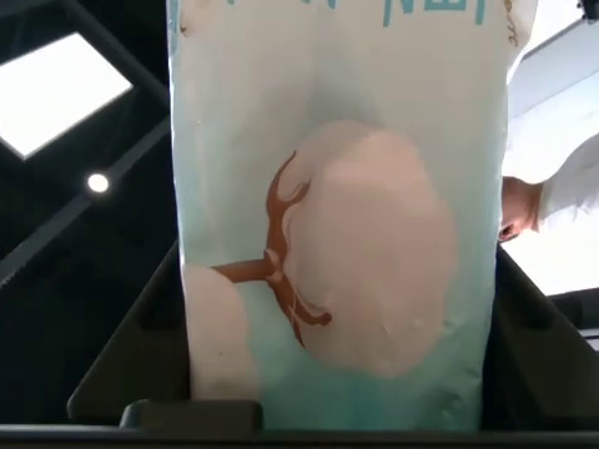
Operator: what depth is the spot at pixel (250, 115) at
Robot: 75 mm
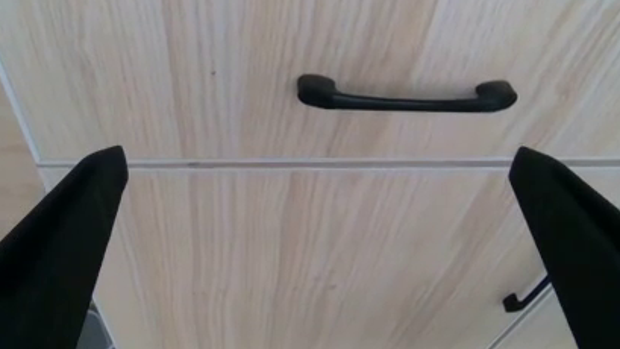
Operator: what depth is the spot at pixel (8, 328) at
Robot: 70 mm
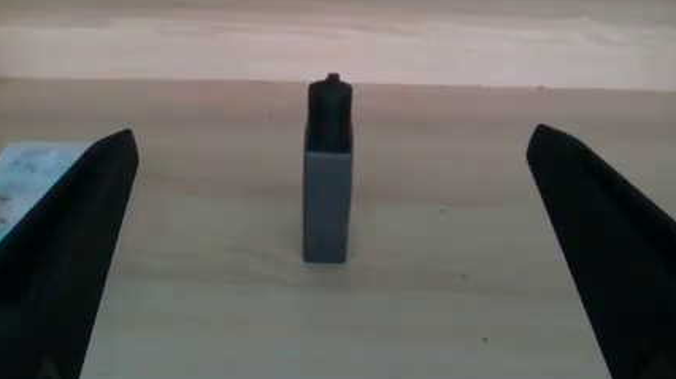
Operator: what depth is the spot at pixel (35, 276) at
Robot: 77 mm
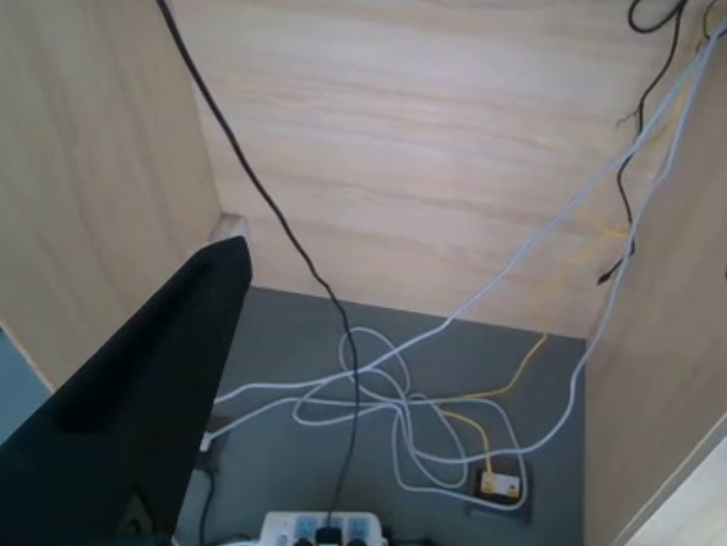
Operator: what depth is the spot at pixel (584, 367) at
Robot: 1093 mm
